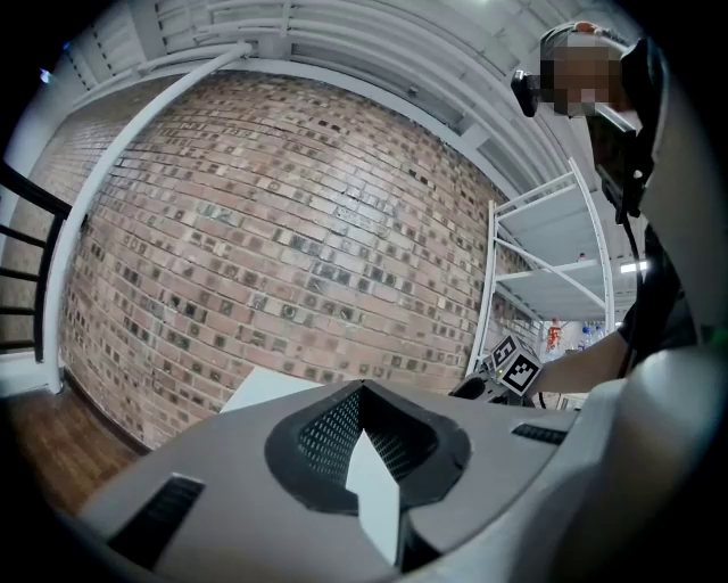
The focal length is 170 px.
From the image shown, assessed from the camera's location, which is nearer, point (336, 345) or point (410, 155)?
point (336, 345)

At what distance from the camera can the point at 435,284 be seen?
0.763 meters

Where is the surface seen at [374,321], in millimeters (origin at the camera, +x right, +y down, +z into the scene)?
(43, 125, 655)

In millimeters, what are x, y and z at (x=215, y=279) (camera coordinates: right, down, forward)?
(-518, -35, 489)

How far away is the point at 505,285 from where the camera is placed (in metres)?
0.807

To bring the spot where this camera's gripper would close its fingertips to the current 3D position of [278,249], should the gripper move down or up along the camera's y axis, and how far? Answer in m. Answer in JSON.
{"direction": "up", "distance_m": 0.195}

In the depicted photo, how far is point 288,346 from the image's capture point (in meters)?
0.549

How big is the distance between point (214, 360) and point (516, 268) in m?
1.831

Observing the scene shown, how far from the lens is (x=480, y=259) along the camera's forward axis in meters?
0.891

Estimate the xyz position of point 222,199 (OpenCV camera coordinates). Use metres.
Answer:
(-0.553, -0.351, 0.512)

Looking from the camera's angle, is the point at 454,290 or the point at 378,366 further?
the point at 454,290

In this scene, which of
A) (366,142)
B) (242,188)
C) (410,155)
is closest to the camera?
(242,188)

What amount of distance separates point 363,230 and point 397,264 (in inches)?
7.90

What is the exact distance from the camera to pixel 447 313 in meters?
0.771

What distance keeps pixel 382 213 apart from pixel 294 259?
0.423m

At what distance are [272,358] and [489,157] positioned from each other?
1.989 metres

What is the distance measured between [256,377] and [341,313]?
1.151ft

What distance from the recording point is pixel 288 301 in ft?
1.853

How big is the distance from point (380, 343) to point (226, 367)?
0.573 m

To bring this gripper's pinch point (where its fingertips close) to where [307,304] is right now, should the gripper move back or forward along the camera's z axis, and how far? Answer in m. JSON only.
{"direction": "forward", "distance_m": 0.474}

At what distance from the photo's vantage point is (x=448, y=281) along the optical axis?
79.1cm

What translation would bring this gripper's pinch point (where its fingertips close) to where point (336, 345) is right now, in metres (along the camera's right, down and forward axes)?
(-0.108, 0.150, 0.490)

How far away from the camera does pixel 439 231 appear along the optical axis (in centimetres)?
80.6

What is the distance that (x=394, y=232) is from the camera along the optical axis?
721mm

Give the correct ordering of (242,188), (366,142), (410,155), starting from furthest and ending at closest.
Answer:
(410,155), (366,142), (242,188)

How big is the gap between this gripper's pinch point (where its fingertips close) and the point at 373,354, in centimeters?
56.8

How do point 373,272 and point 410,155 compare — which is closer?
point 373,272
